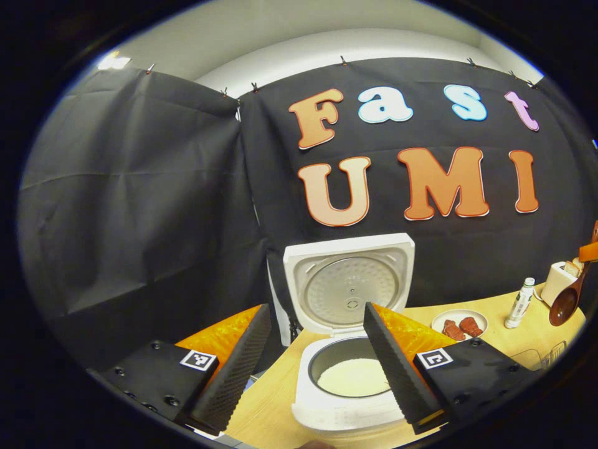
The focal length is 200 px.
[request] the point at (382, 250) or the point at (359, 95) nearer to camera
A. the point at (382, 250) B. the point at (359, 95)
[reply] A
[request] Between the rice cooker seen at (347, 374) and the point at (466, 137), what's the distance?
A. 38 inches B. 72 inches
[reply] A
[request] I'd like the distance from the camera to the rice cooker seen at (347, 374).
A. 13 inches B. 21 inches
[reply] A
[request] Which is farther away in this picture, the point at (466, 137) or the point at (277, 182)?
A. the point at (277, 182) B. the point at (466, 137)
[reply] A
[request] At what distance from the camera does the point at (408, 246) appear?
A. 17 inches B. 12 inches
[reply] B
